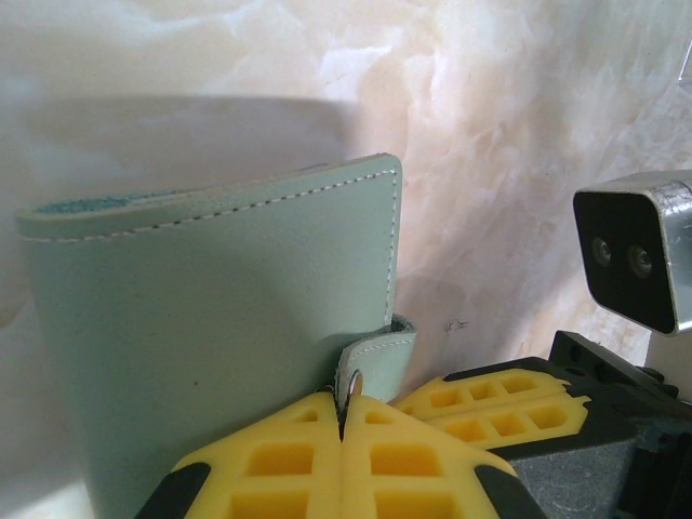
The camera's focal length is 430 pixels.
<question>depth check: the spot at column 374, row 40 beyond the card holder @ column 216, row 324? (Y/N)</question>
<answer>Y</answer>
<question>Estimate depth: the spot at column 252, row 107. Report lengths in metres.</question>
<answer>0.082 m</answer>
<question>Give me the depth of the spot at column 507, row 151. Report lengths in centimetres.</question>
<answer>15.0 cm</answer>
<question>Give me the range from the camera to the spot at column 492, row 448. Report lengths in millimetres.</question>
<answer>109 mm</answer>
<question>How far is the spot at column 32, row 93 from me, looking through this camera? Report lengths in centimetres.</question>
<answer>6.0 cm</answer>
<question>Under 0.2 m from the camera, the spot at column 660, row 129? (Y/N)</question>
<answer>N</answer>
